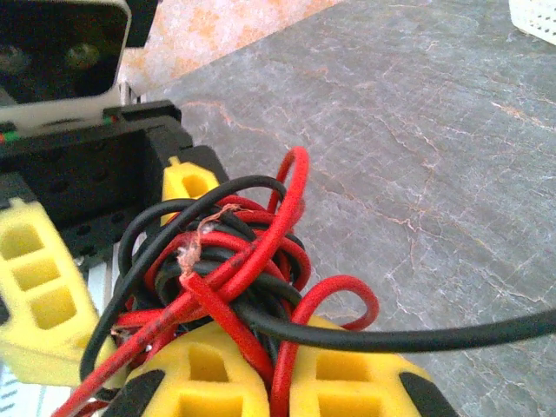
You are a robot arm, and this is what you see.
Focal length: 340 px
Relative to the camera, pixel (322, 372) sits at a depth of 0.071 m.
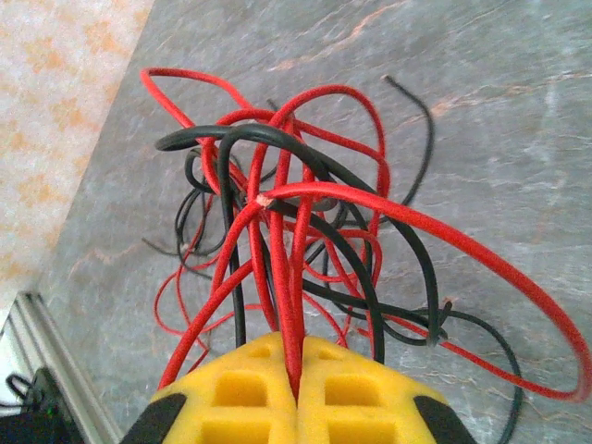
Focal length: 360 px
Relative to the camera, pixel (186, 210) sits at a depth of 0.366 m.
